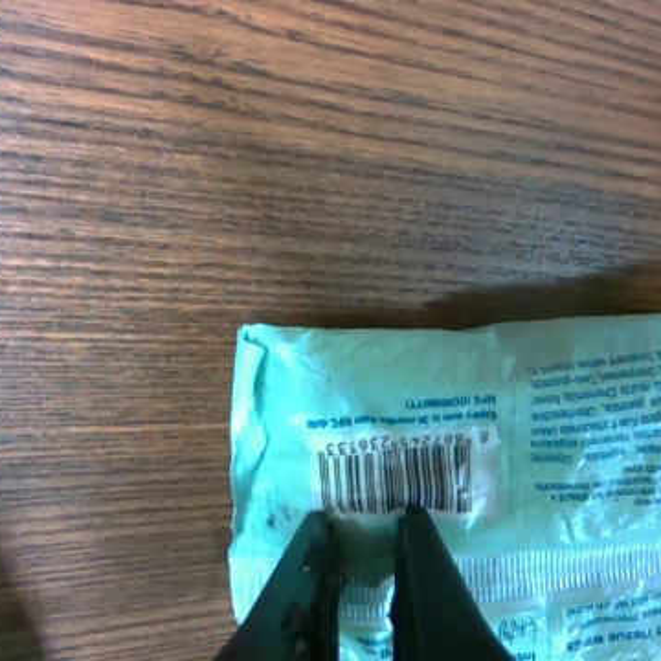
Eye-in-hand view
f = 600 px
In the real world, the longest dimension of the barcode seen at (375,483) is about 2.4 cm.
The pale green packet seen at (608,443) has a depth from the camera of 9.8 cm.
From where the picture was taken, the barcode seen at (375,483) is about 9.1 cm away.
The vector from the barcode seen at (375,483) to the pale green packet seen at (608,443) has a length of 3.9 cm.
